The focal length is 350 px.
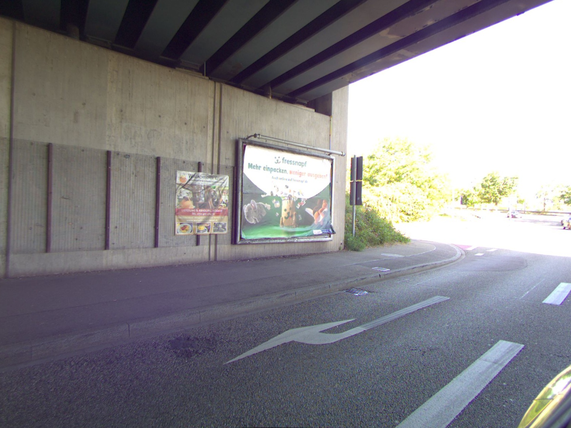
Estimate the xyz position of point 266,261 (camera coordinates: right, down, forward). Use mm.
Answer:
(-513, 1195, 9287)

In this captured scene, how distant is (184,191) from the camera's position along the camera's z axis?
8.43 metres

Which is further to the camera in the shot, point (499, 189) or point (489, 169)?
point (489, 169)

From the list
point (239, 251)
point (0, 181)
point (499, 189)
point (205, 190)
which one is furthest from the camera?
point (499, 189)

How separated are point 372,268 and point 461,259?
5.48m

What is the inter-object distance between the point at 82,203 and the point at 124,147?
142 cm

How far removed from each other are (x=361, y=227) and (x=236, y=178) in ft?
25.5

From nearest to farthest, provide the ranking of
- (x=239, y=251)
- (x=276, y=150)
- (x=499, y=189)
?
(x=239, y=251) → (x=276, y=150) → (x=499, y=189)

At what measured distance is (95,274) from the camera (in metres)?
6.73

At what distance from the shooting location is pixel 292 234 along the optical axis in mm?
10677

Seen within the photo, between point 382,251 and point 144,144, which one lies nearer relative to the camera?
point 144,144

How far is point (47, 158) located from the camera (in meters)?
6.53

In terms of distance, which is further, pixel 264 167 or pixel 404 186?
pixel 404 186

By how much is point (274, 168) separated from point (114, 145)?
435cm

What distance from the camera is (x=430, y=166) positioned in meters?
59.7

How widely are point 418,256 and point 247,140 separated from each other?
6525mm

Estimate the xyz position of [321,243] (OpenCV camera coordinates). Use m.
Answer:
(1.17, 0.92, 11.71)

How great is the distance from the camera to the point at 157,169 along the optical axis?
26.1 feet

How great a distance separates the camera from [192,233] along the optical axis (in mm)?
8619

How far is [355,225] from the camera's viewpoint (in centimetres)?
1466

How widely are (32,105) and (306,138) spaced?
7.21m

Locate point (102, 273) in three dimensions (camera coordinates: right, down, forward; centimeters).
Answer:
(-359, 113, 686)

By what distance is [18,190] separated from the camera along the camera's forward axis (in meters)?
6.23
